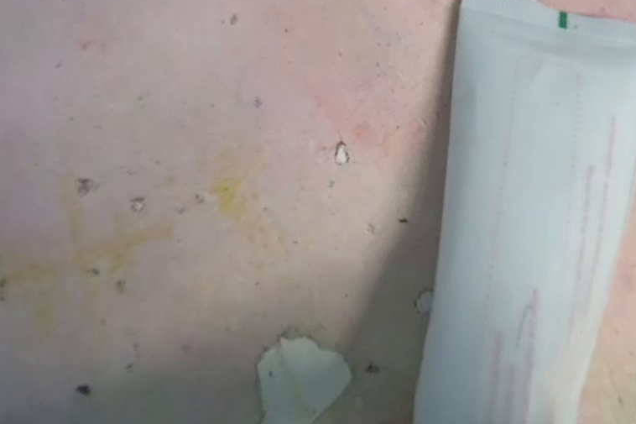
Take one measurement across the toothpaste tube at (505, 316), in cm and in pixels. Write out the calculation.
True size ≈ 3.6 cm
Edge pixels: (431, 307), (599, 328)
Size in pixels = √((599 - 431)² + (328 - 307)²) = 169 px
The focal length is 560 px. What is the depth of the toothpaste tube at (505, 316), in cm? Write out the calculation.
Distance = focal length · true size / size in pixels = 560 · 3.6 / 169 = 11.9 cm
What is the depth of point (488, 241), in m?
0.12
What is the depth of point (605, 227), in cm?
12.4
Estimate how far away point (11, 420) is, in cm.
10.1
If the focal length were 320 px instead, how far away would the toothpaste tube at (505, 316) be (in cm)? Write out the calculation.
Distance = focal length · true size / size in pixels = 320 · 3.6 / 169 = 6.8 cm
